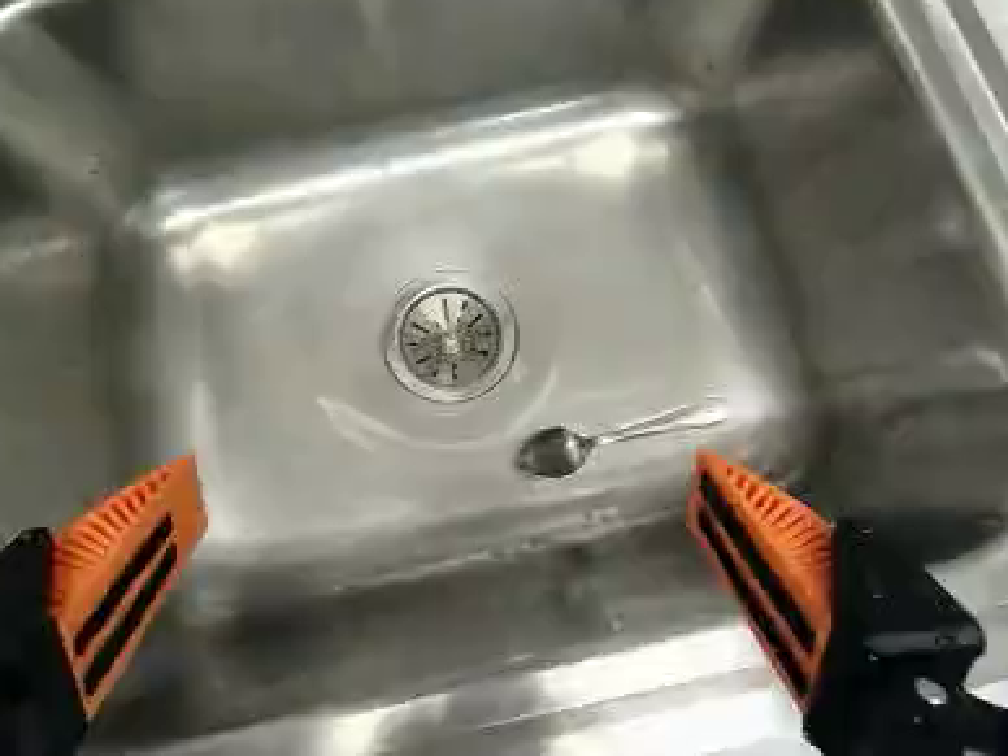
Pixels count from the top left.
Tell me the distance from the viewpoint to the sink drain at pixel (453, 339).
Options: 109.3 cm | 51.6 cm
51.6 cm
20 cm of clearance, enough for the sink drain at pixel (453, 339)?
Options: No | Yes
Yes
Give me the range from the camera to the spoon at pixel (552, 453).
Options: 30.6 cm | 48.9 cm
48.9 cm
